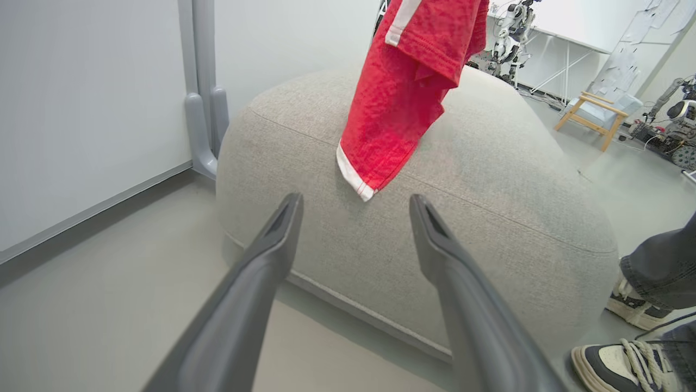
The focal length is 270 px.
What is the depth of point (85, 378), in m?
0.334
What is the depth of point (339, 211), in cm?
32.7
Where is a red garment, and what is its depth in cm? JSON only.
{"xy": [431, 31], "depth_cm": 24.2}
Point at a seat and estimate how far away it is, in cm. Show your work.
Pixel: (602, 115)
Opposite edges: (572, 100), (618, 126)
Size in pixels = √((618 - 572)² + (126 - 100)²) = 53 px
Real size ≈ 35.5 cm
Depth = focal length · real size / size in pixels = 270 · 35.5 / 53 = 180.8 cm
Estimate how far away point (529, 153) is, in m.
0.374
